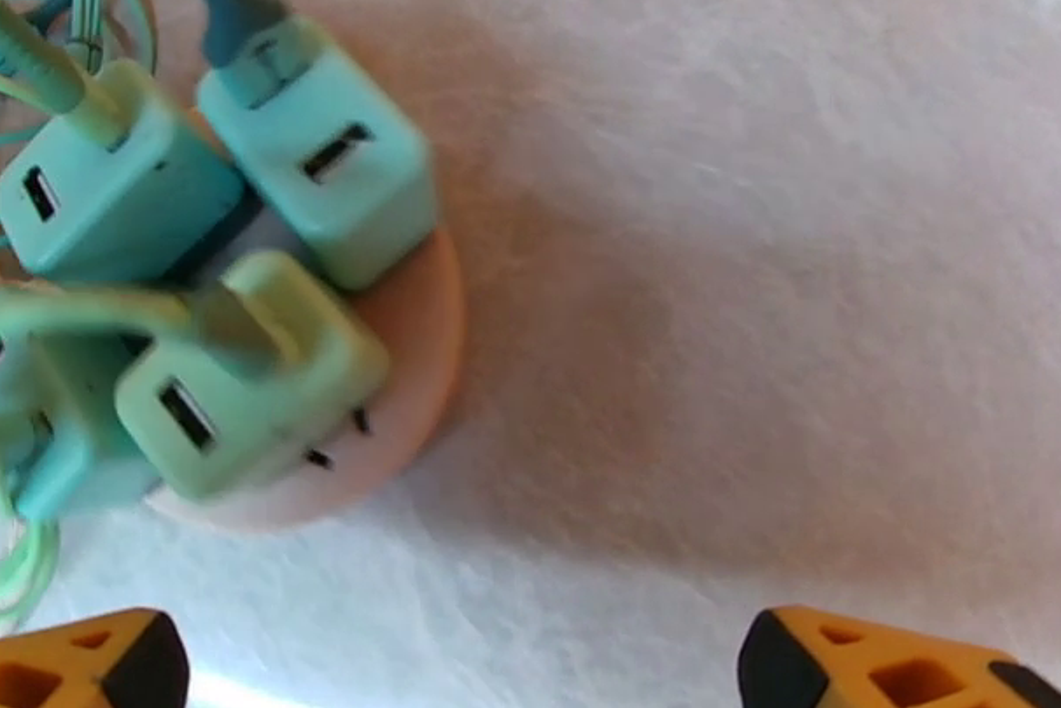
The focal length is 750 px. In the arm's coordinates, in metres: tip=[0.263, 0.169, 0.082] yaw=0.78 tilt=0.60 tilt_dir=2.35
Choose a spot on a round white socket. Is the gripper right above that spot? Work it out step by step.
Round white socket: pixel (431, 358)
Where the gripper would land: (476, 512)
Gap right in the image ≈ -0.011 m
Gap up in the image ≈ 0.037 m
Image right, in the arm's axes = (cos(yaw), sin(yaw)) = (cos(0.78), sin(0.78)) = (0.711, 0.703)
Image up, in the arm's axes = (-sin(yaw), cos(yaw)) = (-0.703, 0.711)
Move = gap right × image right + gap up × image up = -0.011 × (0.711, 0.703) + 0.037 × (-0.703, 0.711) = (-0.034, 0.019) m
New position = tip + move = (0.263, 0.169) + (-0.034, 0.019) = (0.229, 0.188) m
Distance to move = √((-0.034)² + 0.019²) = 0.039 m
Lined up (within 0.02 m)? 0.039 ≥ 0.02, so no
